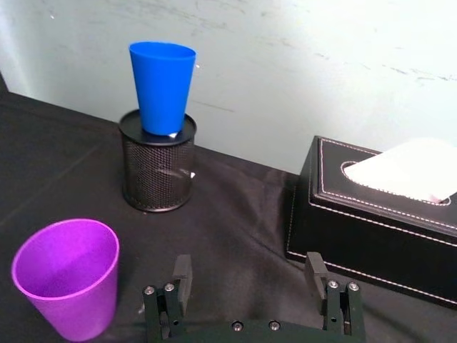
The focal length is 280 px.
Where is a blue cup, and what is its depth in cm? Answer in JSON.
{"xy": [162, 66], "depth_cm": 24.8}
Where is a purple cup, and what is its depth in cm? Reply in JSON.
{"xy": [64, 269], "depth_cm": 22.3}
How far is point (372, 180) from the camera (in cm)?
28.7
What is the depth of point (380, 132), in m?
0.634
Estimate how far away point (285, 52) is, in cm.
59.9
